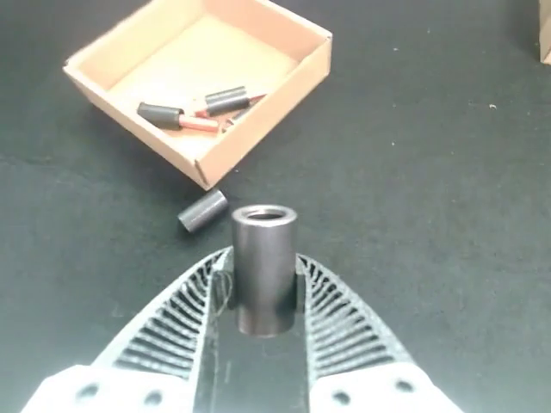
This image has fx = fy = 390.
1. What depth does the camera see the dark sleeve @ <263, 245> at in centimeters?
It's 11.0 cm away.
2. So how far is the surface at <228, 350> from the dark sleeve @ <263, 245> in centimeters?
Around 16.3 cm, point to point.
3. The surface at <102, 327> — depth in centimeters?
Around 26.3 cm.
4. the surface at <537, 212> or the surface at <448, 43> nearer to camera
Closer: the surface at <537, 212>
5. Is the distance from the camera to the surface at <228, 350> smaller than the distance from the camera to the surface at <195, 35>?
yes
